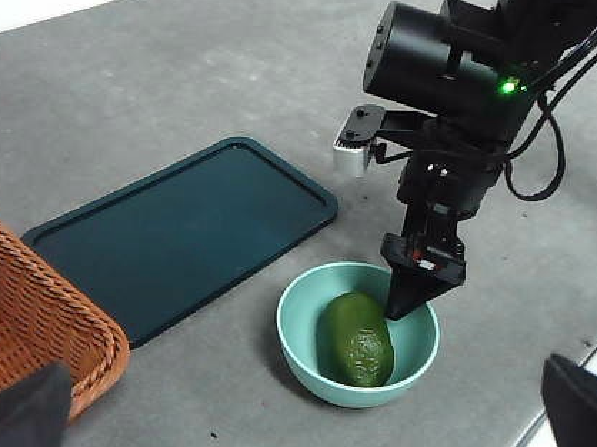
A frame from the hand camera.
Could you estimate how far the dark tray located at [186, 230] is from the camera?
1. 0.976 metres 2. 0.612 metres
2

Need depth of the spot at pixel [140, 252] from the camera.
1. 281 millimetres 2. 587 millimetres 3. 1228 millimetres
2

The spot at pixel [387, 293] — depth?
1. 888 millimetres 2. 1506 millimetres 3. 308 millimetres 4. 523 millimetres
4

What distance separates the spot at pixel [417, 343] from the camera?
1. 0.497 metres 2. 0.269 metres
1

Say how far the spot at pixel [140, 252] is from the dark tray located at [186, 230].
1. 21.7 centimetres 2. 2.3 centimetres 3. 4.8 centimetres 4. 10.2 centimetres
3

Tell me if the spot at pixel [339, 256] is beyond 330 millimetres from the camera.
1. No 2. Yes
2

